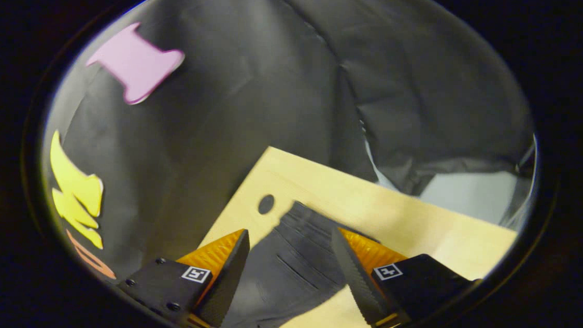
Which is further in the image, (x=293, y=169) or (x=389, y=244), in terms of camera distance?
(x=293, y=169)

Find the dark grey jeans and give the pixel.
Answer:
(287, 273)

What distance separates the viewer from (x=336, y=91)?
522mm

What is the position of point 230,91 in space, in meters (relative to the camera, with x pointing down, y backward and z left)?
(-0.224, -0.394, 0.165)

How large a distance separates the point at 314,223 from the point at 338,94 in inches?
19.26

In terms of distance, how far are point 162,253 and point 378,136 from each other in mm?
1076

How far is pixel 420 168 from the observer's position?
714 millimetres

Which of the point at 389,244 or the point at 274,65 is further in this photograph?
the point at 274,65

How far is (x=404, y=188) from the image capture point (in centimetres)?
82.7

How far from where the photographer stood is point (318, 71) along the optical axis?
0.469 m

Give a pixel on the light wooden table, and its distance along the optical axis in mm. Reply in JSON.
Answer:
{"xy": [396, 216], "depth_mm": 202}

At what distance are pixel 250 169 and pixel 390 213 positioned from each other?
0.422 m

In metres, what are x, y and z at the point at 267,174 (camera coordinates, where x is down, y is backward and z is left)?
(0.033, -0.457, 0.066)

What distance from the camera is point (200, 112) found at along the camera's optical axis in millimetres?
363

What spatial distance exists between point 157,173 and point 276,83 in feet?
1.456

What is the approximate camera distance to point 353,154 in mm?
731

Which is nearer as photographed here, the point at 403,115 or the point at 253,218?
the point at 253,218

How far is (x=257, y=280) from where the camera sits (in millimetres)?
266

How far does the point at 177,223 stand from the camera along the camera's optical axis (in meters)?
0.395
